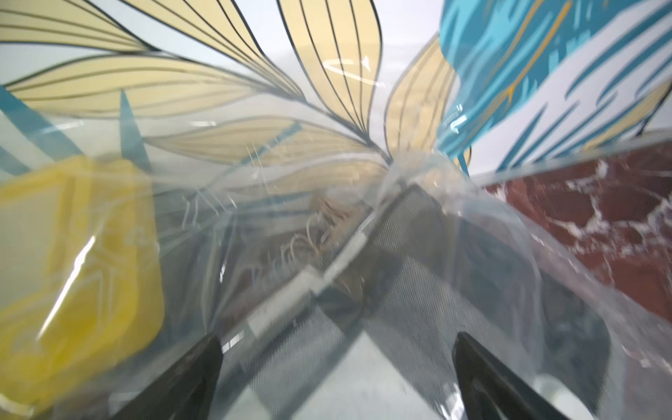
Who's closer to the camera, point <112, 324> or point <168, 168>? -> Point <112, 324>.
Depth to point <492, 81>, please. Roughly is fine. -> 28cm.
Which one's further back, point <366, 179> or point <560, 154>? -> Point <560, 154>.
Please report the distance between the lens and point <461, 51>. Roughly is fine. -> 24cm.
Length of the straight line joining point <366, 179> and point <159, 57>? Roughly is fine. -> 26cm.
